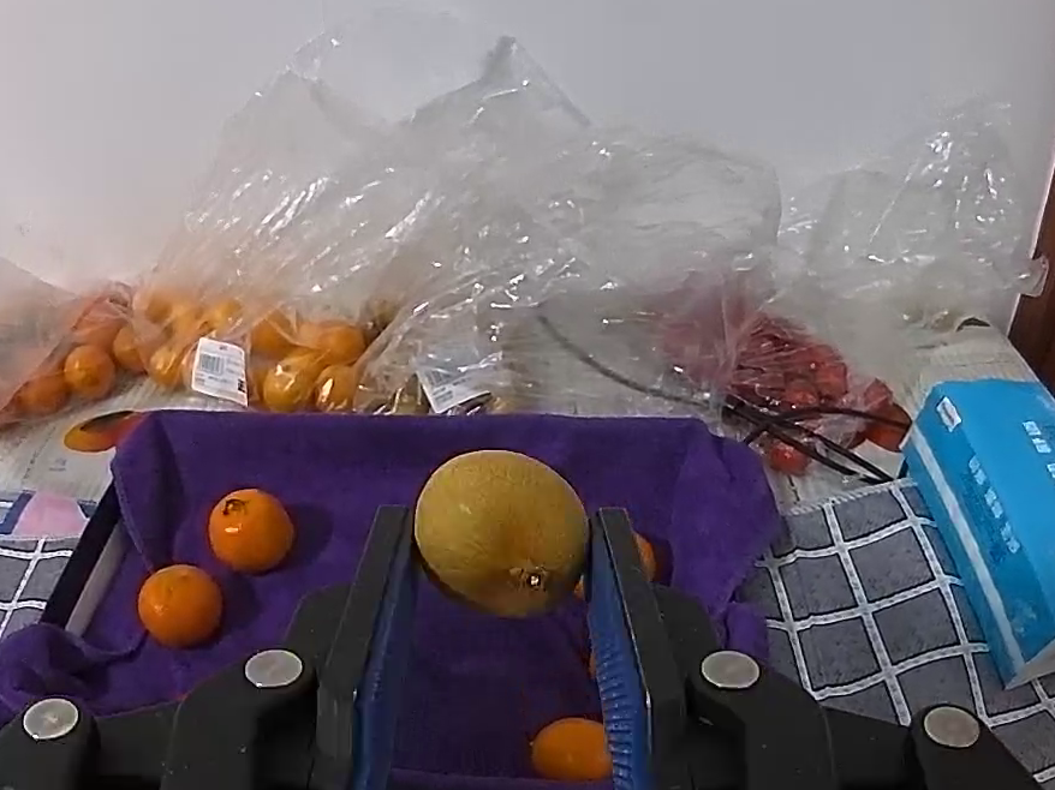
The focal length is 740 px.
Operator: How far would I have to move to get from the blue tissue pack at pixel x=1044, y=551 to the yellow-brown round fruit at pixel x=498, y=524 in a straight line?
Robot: Straight line: 29.1 cm.
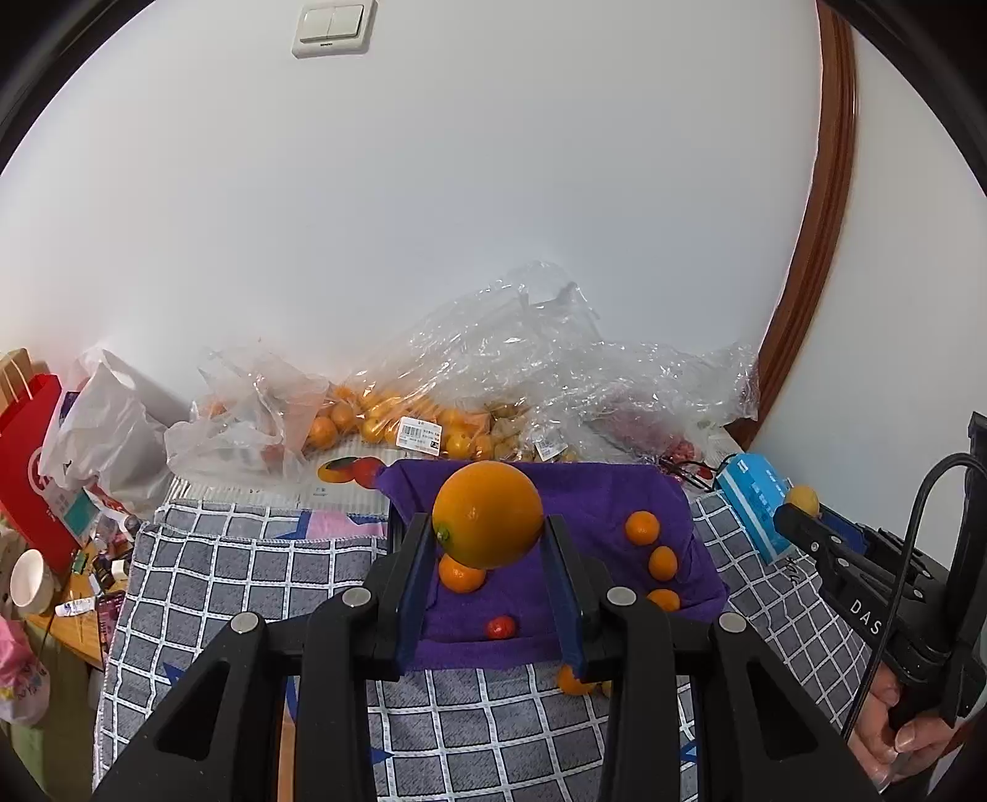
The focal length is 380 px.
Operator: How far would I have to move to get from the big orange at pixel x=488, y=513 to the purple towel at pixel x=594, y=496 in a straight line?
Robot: Straight line: 35.2 cm.
